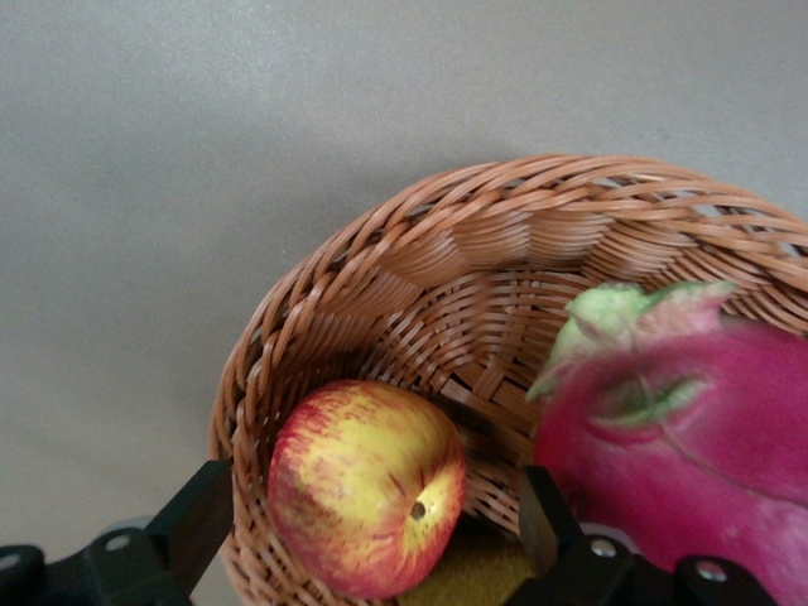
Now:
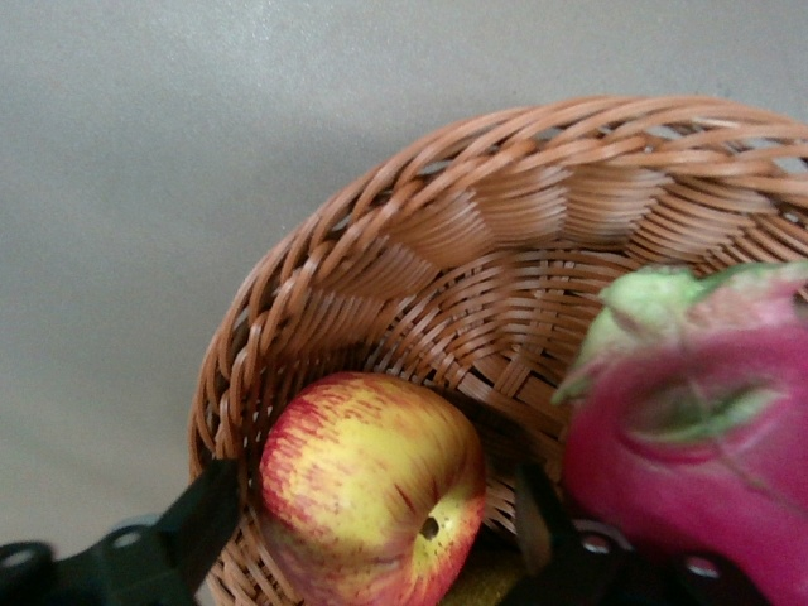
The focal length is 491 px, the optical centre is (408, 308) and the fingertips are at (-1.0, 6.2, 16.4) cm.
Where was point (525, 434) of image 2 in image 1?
[500, 432]
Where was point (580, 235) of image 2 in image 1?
[543, 259]
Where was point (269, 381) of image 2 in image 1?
[278, 390]
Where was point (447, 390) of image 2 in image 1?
[431, 394]
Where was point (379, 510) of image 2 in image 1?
[375, 495]
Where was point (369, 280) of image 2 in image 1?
[363, 302]
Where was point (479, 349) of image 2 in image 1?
[458, 357]
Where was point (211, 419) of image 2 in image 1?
[228, 424]
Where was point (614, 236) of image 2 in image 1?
[571, 261]
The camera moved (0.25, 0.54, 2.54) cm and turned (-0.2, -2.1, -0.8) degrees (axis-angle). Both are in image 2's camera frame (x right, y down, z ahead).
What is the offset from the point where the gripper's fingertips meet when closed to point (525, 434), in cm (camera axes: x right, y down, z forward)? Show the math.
Match in image 1: (500, 432)
Lens distortion: small
Without the rotation = (500, 432) rotated by (0.2, 2.1, 0.8) degrees = (517, 433)
Shift in x = 517 - 525 = -8 px, too small to triangulate
Depth ≈ 18.3 cm
Right of the camera = (x - centre x) × depth / focal length = (525 - 408) × 18.3 / 491 = 4.4 cm
Down from the camera = (y - centre y) × depth / focal length = (434 - 308) × 18.3 / 491 = 4.7 cm
Offset = (right, down, depth) - fingertips = (4.4, 4.7, 18.3) - (-1.0, 6.2, 16.4) = (5.4, -1.5, 1.9) cm
Is that point where the fingertips would close? no
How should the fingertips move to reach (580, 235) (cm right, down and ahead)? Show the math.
Match in image 1: (543, 259)
Lens distortion: small
Without the rotation = (543, 259) rotated by (0.2, 2.1, 0.8) degrees = (563, 259)
Shift in y = 259 - 235 = 24 px
Pixels from centre = 259 - 308 = -49 px
Depth = (focal length × move down - pixels from centre × move ahead) / shift = (491 × 0.54 - (-49) × 2.54) / 24 = (265.14 - (-124.46)) / 24 = 389.6 / 24 = 16.2 cm
Right of the camera = (x - centre x) × depth / focal length = (580 - 408) × 16.2 / 491 = 5.7 cm
Down from the camera = (y - centre y) × depth / focal length = (235 - 308) × 16.2 / 491 = -2.4 cm
Offset = (right, down, depth) - fingertips = (5.7, -2.4, 16.2) - (-1.0, 6.2, 16.4) = (6.7, -8.6, -0.2) cm
Is that point where the fingertips would close? no
